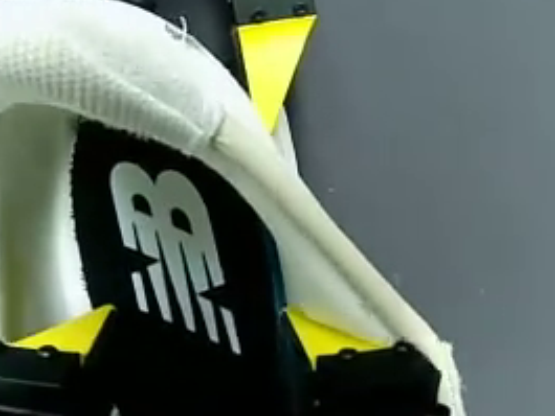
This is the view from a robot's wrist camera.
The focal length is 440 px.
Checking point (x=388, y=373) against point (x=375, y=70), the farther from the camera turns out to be point (x=375, y=70).
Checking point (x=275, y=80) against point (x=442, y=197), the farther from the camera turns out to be point (x=442, y=197).
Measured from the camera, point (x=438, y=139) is 6.3 inches away.
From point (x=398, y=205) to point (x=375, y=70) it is 2.0 inches.
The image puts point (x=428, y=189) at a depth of 6.3 inches.
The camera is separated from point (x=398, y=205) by 6.3 inches.
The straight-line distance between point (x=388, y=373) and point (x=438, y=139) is 4.1 inches.
